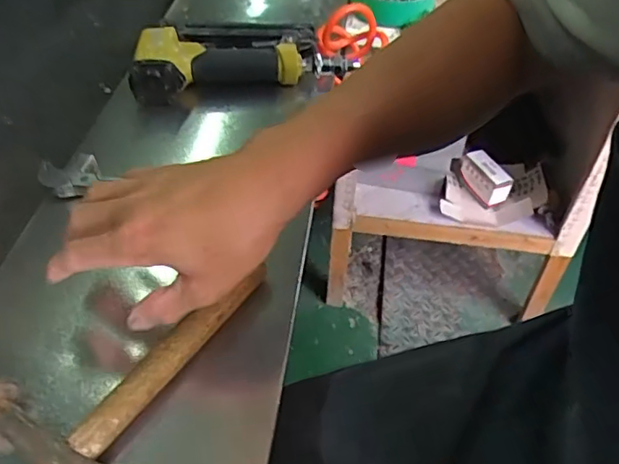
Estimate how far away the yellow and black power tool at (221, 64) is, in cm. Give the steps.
Edges: (131, 65), (311, 62)
Real span parallel to the image plane ≈ 19.5 cm
Span in the image = √((311 − 131)² + (65 − 62)²) = 180 px
Focal length ≈ 560 px
Depth = focal length × real span ÷ span in the image = 560 × 19.5 ÷ 180 = 60.7 cm
